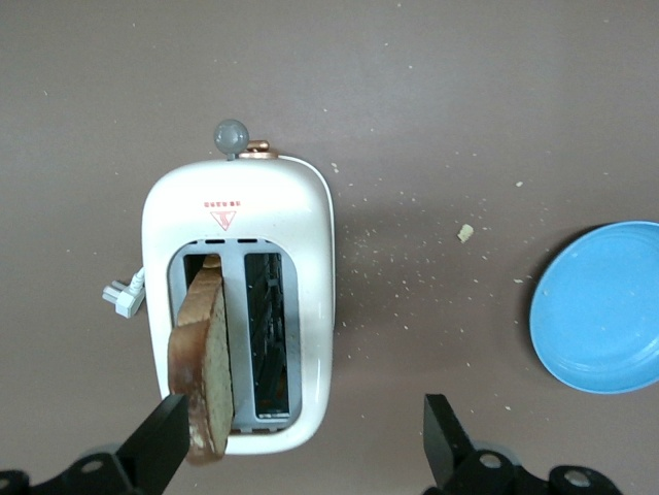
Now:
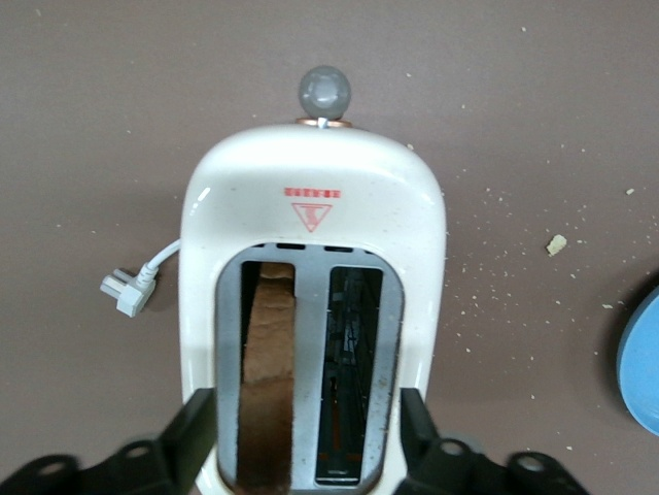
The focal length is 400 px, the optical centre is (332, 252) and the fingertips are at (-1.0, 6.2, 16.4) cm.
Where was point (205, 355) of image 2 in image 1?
[165, 325]
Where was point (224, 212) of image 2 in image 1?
[167, 222]
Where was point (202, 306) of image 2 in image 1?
[159, 289]
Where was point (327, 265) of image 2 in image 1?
[241, 252]
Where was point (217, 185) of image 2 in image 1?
[160, 204]
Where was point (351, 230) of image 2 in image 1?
[252, 227]
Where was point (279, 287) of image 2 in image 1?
[212, 271]
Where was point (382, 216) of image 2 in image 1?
[271, 215]
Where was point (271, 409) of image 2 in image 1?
[193, 337]
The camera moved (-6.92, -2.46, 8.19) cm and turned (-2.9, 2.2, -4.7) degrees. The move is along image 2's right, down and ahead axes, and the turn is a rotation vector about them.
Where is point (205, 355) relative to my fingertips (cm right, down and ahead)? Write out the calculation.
In image 1: (165, 325)
Lens distortion: small
With the camera's turn undone = (165, 325) rotated by (2.9, -2.2, 4.7) degrees = (143, 291)
Disparity in y = 291 - 355 = -64 px
Pixels from centre = 291 - 252 = 39 px
Depth = (focal length * move down - pixels from centre * move ahead) / disparity = (400 * (-2.46) - 39 * 8.19) / (-64) = (-984 - 319.41) / (-64) = -1303.41 / (-64) = 20.4 cm
Right of the camera = (x - centre x) * depth / focal length = (205 - 332) * 20.4 / 400 = -6.5 cm
Down from the camera = (y - centre y) * depth / focal length = (355 - 252) * 20.4 / 400 = 5.3 cm
From the fingertips = (right, down, depth) - fingertips = (-6.5, 5.3, 20.4) - (-1.0, 6.2, 16.4) = (-5.5, -0.9, 4.0) cm
Between the fingers? no
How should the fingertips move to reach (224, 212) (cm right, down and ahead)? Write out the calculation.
In image 1: (167, 222)
Lens distortion: small
With the camera's turn undone = (167, 222) rotated by (2.9, -2.2, 4.7) degrees = (152, 186)
Disparity in x = 152 - 224 = -72 px
Pixels from centre = 152 - 332 = -180 px
Depth = (focal length * move right - pixels from centre * move ahead) / disparity = (400 * (-6.92) - (-180) * 8.19) / (-72) = (-2768 - (-1474.2)) / (-72) = -1293.8 / (-72) = 18.0 cm
Right of the camera = (x - centre x) * depth / focal length = (224 - 332) * 18.0 / 400 = -4.9 cm
Down from the camera = (y - centre y) * depth / focal length = (212 - 252) * 18.0 / 400 = -1.8 cm
From the fingertips = (right, down, depth) - fingertips = (-4.9, -1.8, 18.0) - (-1.0, 6.2, 16.4) = (-3.9, -8.0, 1.6) cm
Between the fingers? no
